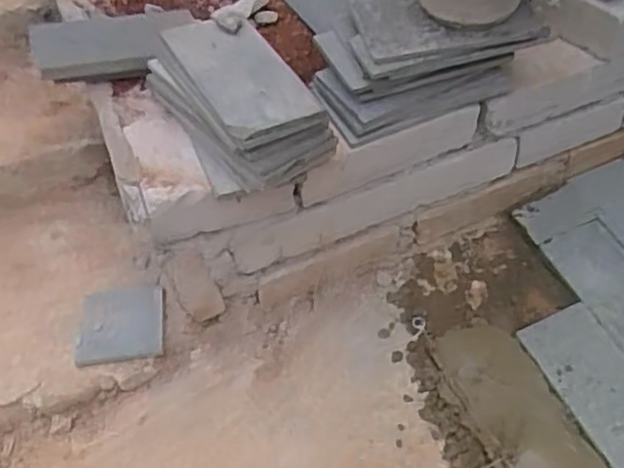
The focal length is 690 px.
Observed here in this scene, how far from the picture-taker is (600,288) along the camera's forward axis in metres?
1.32

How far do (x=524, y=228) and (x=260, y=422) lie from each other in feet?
2.21

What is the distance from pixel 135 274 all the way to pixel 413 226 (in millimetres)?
581

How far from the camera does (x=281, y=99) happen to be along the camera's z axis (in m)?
1.05

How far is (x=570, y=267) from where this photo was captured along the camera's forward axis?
4.481 feet

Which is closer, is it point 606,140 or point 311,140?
point 311,140

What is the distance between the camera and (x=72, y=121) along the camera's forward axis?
1.60 m

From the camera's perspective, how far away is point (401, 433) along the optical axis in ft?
4.16

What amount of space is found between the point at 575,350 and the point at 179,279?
734 mm

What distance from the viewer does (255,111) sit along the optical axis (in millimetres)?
1023

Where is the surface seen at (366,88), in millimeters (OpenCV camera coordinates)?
(88, -234, 1108)

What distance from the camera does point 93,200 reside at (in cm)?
161.4

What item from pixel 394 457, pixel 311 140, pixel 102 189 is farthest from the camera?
pixel 102 189

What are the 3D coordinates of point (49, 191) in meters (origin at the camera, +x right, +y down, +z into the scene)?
(-0.596, -0.097, 1.591)

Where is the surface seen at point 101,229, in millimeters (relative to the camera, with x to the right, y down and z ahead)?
(-470, -9, 1560)

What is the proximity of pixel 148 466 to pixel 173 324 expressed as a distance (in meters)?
0.27

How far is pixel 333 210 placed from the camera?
124.6 centimetres

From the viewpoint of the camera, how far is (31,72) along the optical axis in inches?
68.00

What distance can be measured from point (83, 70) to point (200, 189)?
33.2 cm

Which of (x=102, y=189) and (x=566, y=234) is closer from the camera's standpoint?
(x=566, y=234)

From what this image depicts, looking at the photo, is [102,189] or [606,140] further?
[102,189]

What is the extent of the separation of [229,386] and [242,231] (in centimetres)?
34.8

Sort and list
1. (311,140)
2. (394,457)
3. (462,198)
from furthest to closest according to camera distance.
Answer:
(462,198) > (394,457) > (311,140)
